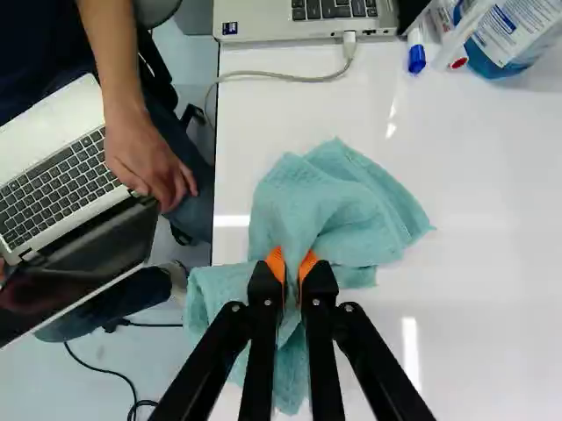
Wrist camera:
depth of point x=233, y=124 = 9 inches
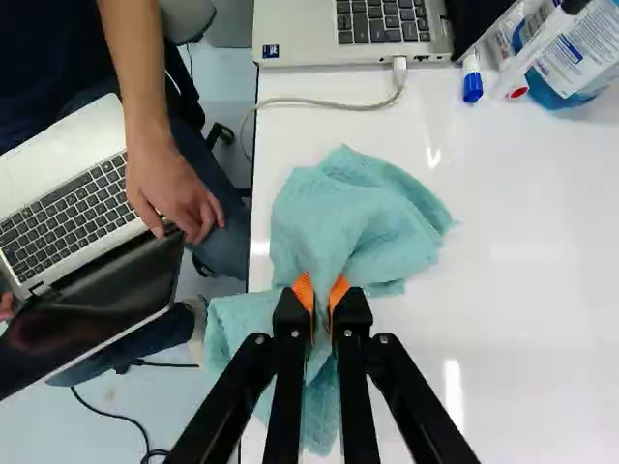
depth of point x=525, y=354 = 8 inches
